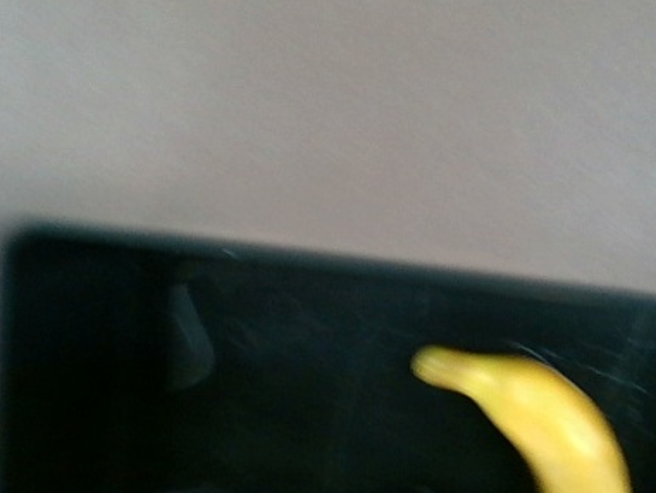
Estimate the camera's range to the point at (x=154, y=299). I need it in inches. 12.2 in.
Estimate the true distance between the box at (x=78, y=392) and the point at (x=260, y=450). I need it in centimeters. 8.7 cm.
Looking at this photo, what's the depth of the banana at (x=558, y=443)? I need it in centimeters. 27.1 cm.
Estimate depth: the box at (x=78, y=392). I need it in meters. 0.283 m.
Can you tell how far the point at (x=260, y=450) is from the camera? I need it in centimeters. 31.4 cm.
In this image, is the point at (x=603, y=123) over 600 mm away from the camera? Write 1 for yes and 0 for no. 0
